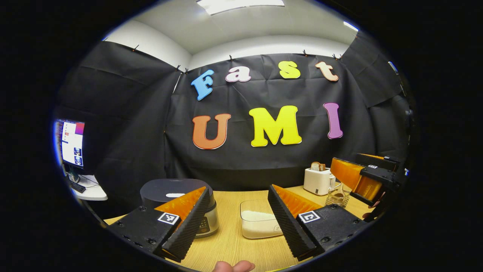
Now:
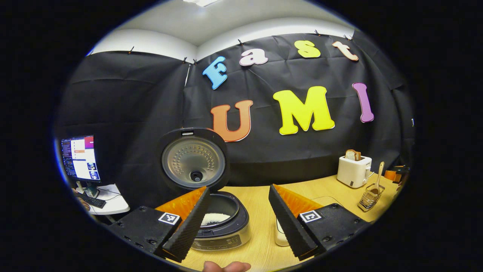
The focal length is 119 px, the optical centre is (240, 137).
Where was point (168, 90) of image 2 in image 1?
[157, 94]
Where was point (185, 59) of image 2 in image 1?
[178, 67]
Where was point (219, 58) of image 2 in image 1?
[208, 71]
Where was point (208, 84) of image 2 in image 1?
[194, 94]
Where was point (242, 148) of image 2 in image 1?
[216, 155]
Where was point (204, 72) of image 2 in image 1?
[193, 83]
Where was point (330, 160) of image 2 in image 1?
[296, 171]
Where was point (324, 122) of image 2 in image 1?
[292, 138]
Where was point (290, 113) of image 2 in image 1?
[262, 128]
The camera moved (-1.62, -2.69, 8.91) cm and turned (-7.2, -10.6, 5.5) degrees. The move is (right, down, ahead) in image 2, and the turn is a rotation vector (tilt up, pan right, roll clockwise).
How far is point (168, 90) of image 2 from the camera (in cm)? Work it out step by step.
Match in image 1: (157, 94)
Lens distortion: too large to triangulate
Depth by eye ≈ 82.0 cm
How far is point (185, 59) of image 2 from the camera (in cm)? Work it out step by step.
Match in image 1: (178, 67)
Lens distortion: too large to triangulate
Depth by eye ≈ 89.8 cm
